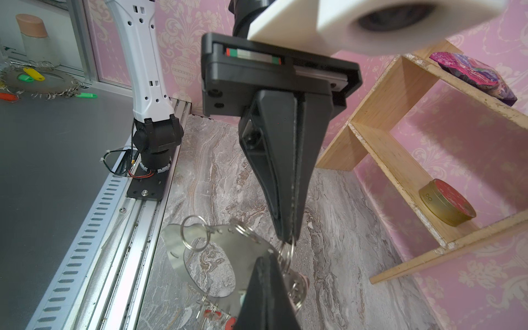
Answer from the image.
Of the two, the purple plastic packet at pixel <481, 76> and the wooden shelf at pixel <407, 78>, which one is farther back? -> The wooden shelf
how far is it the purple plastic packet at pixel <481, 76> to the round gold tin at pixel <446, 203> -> Roughly 241 mm
